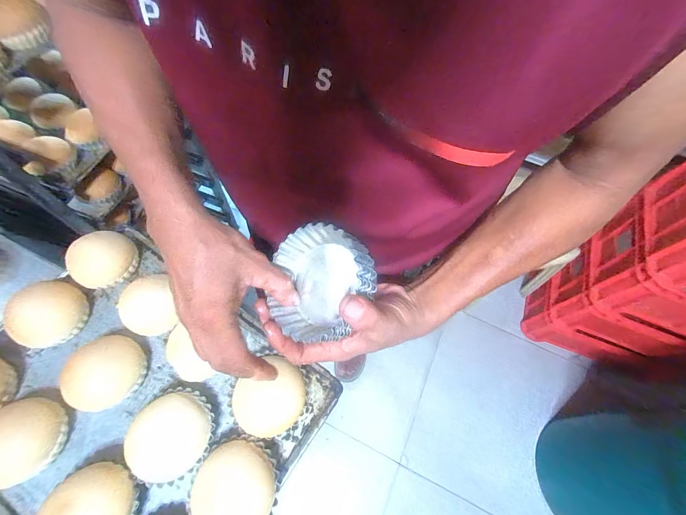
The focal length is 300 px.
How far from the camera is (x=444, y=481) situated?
1.017 metres

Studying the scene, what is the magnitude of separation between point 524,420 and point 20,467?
133.6cm

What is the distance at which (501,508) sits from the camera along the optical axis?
1019mm

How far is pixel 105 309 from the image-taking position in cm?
45.5

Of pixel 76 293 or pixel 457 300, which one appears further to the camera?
pixel 76 293

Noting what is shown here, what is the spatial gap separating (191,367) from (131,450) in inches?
4.06

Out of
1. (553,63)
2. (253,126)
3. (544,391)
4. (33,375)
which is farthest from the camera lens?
(544,391)

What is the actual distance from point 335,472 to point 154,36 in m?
1.330

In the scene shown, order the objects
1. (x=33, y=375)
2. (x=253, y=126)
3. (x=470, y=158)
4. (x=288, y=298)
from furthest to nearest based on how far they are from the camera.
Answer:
(x=33, y=375) → (x=288, y=298) → (x=253, y=126) → (x=470, y=158)

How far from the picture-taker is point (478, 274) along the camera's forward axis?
11.48 inches

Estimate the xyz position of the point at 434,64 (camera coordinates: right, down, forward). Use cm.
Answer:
(4.8, -10.0, 15.7)

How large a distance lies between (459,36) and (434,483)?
1.258 meters

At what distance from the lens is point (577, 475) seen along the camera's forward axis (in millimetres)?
943

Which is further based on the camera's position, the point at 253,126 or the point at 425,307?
the point at 425,307

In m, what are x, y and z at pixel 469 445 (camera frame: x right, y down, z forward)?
(0.450, 0.671, 1.080)

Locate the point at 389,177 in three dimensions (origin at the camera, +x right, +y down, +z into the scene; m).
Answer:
(0.037, -0.064, 0.242)

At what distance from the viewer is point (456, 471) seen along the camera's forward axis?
103.8cm

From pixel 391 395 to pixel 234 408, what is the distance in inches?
35.04

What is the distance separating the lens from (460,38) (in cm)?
14.5

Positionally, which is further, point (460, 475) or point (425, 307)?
point (460, 475)

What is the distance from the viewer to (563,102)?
17.1 cm

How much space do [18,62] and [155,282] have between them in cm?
42.6

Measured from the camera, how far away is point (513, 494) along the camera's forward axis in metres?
1.029
